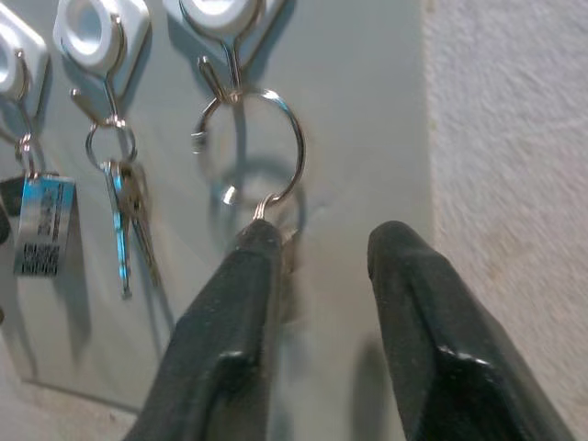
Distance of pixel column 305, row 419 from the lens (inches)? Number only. 6.8
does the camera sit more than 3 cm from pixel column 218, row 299 yes
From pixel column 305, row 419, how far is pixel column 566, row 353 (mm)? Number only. 109
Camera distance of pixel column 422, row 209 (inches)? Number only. 5.1
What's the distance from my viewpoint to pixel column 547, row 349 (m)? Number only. 0.129
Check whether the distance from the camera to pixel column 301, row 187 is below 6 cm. no
